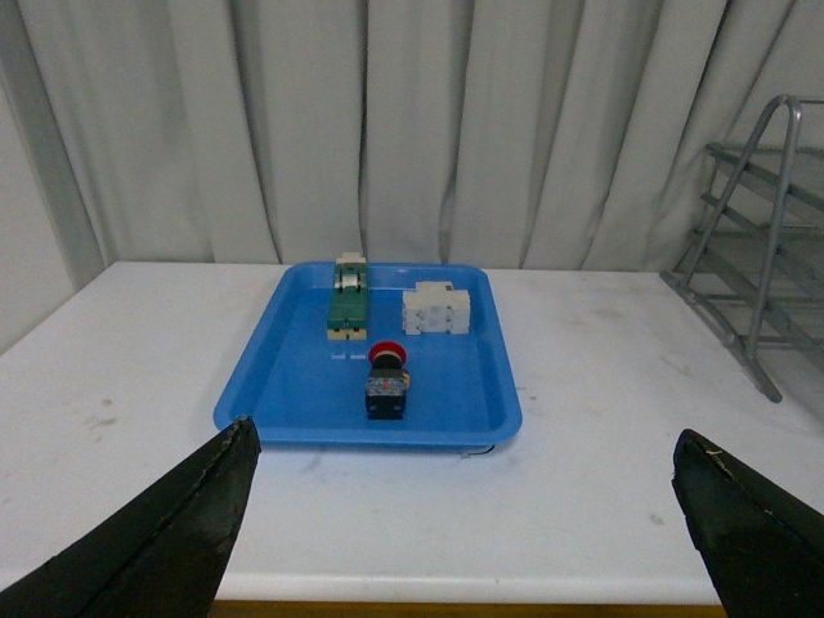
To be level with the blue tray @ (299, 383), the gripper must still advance 343 mm.
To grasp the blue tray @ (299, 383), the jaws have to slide left.
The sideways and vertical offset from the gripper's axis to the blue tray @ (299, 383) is 122 mm left and 251 mm down.
